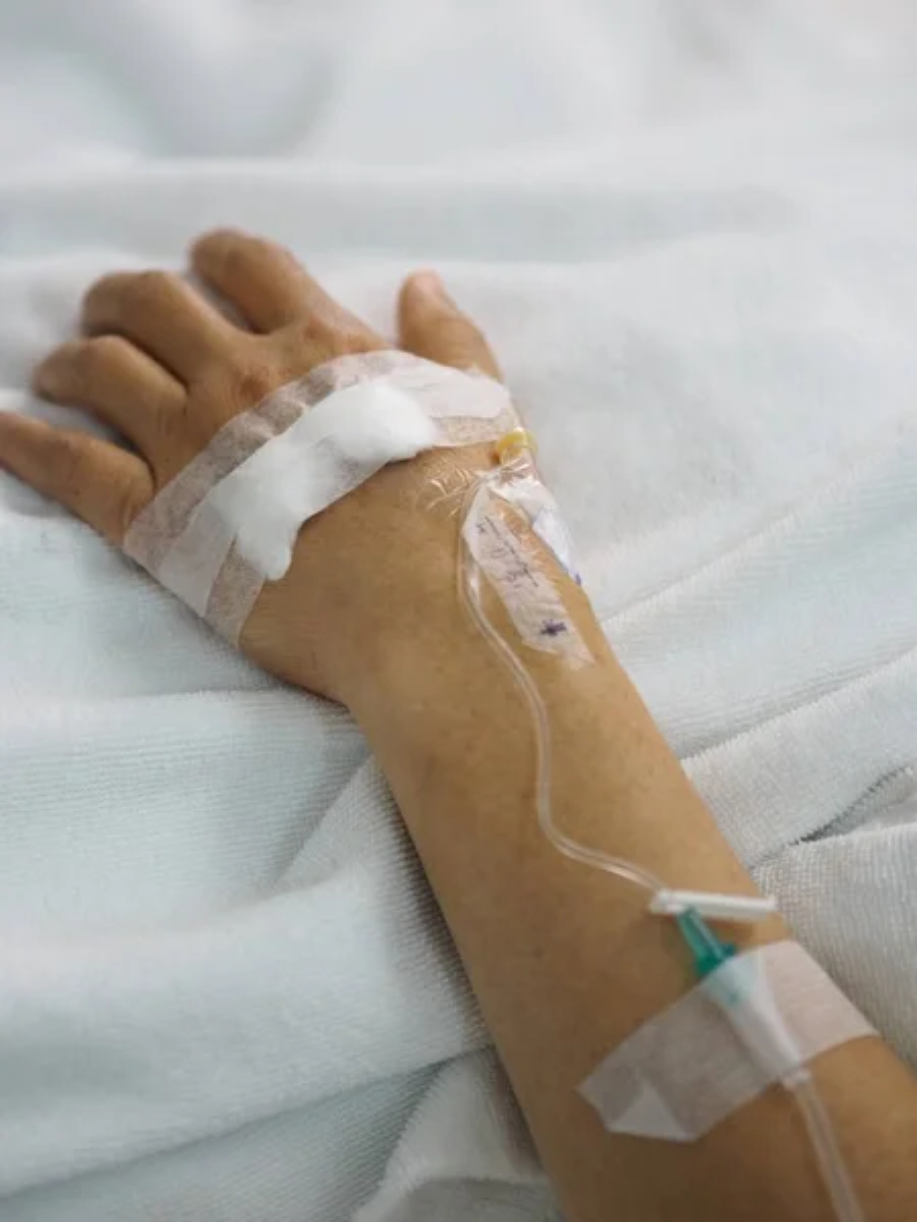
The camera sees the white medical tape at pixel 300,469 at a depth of 0.453m.
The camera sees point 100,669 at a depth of 0.450m.
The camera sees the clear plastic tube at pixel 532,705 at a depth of 0.414m.
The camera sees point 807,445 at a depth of 0.488m.
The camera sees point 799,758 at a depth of 0.422m.
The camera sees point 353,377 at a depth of 0.471m.
